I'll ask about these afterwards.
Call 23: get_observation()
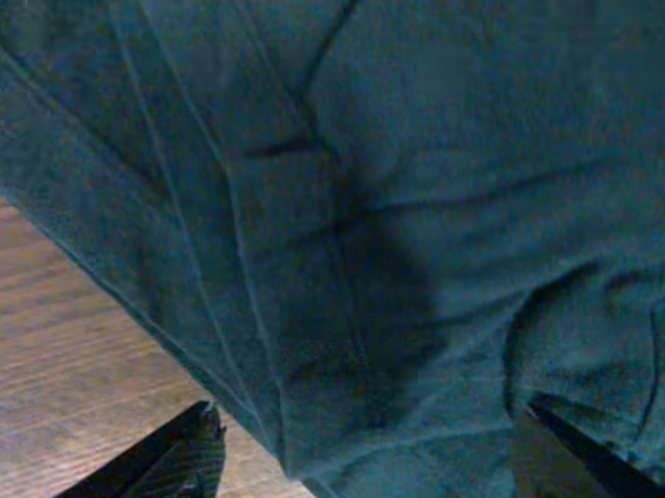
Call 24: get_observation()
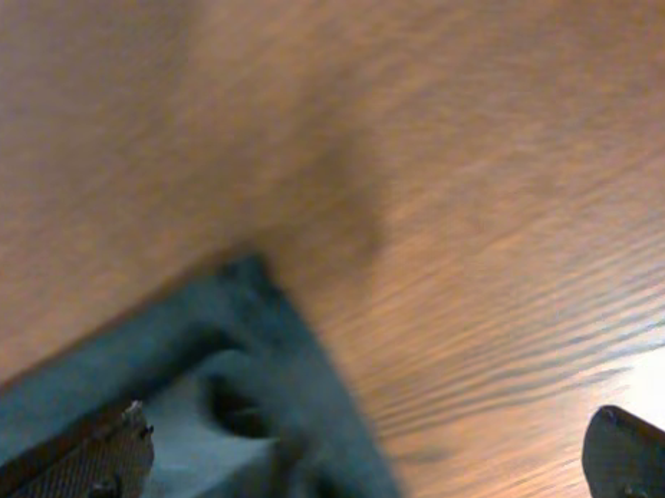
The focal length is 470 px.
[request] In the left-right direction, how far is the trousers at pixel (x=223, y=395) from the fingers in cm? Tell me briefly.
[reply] About 6.5 cm left.
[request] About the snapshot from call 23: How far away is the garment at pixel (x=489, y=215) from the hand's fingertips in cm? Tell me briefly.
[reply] Approximately 7.5 cm.
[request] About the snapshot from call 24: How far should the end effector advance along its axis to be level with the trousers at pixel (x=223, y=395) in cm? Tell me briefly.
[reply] Around 9.2 cm forward.
